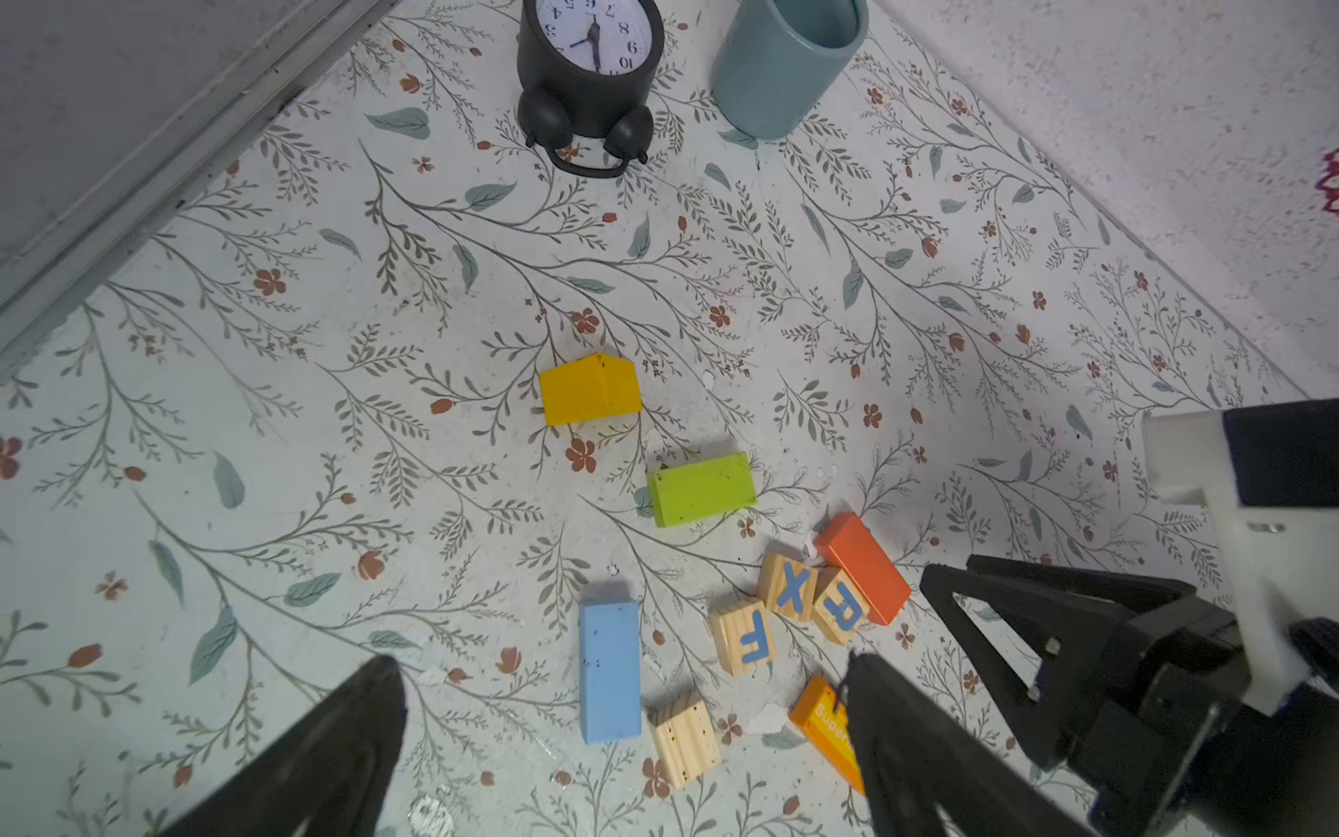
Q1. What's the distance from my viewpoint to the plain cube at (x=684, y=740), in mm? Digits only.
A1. 241

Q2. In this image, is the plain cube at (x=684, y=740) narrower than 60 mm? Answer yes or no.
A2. yes

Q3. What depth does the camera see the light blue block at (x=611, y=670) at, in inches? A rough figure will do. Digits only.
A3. 9

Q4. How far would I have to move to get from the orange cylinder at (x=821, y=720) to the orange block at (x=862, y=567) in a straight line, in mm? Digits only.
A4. 85

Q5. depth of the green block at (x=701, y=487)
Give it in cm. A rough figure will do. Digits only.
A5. 27

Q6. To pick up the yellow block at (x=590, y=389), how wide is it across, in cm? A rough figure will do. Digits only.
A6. 3

